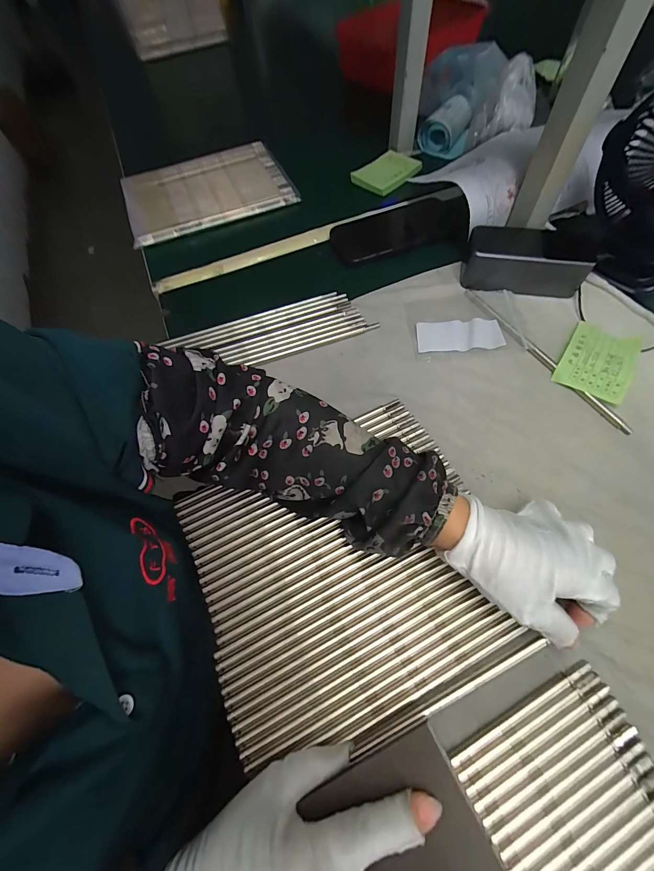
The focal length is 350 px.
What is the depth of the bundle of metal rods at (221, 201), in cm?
55.4
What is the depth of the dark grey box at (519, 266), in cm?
40.9
